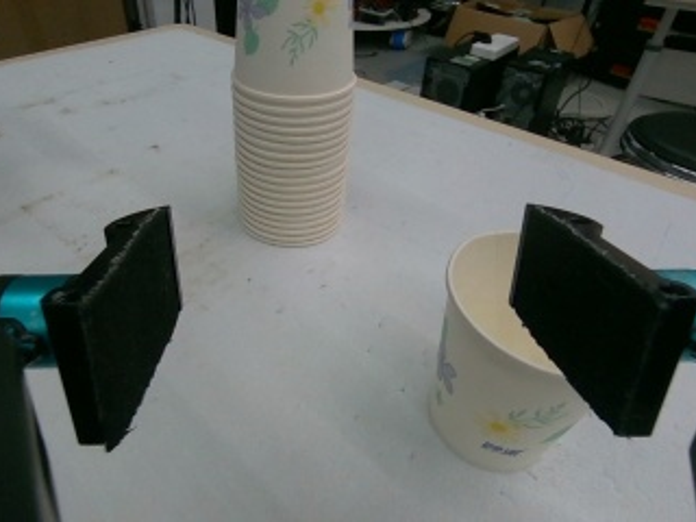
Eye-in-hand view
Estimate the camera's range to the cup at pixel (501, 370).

I'd estimate 16.0 centimeters.

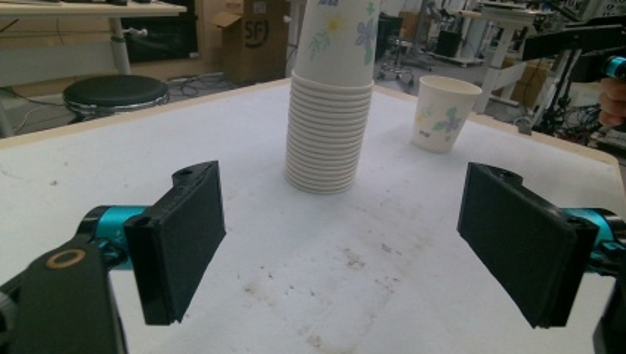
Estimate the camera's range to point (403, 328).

I'd estimate 19.0 centimeters.

